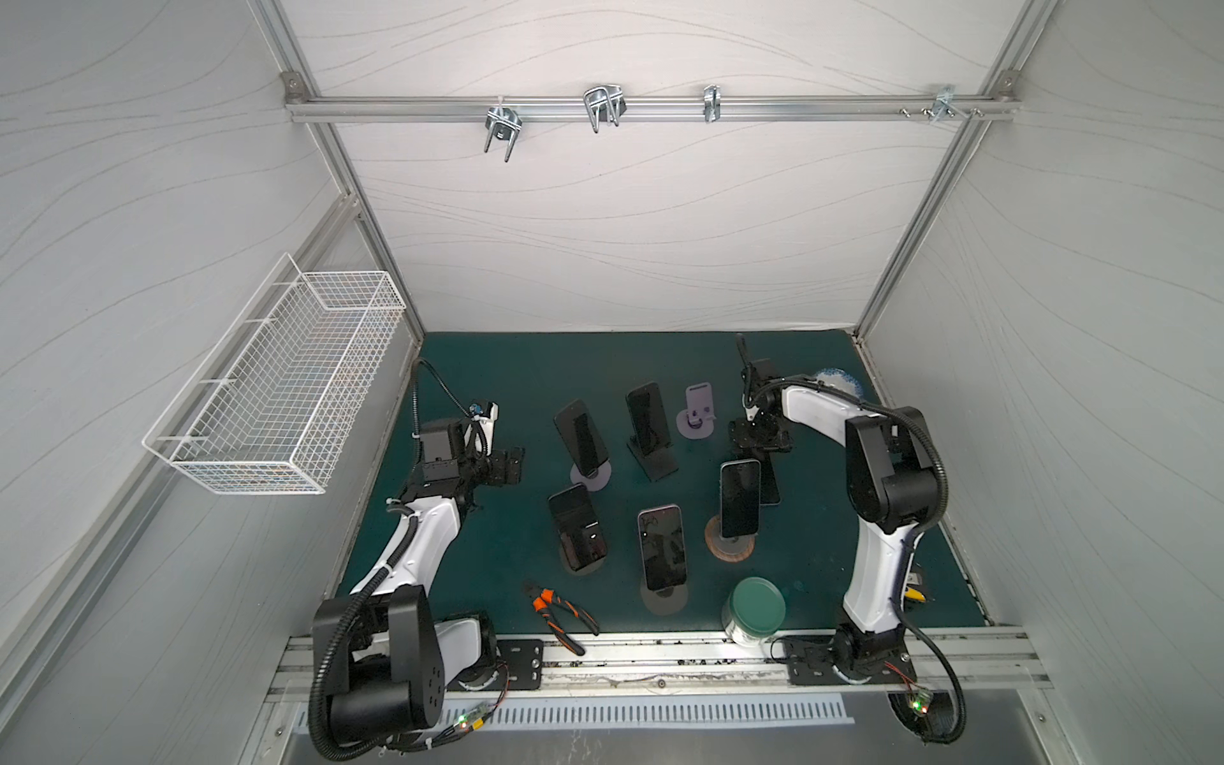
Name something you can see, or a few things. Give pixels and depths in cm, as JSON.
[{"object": "dark stand", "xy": [593, 566], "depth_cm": 82.6}, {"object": "green lid jar", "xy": [755, 605], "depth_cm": 71.4}, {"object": "black square phone stand", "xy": [657, 459], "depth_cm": 99.3}, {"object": "lilac phone stand", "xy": [697, 421], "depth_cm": 100.7}, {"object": "orange black pliers", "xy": [544, 599], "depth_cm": 81.1}, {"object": "white slotted cable duct", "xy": [779, 709], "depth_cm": 72.1}]
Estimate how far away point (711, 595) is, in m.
0.84
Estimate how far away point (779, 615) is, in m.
0.71
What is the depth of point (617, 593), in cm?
82.4
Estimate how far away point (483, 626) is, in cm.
67.8
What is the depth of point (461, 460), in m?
0.73
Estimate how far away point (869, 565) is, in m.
0.61
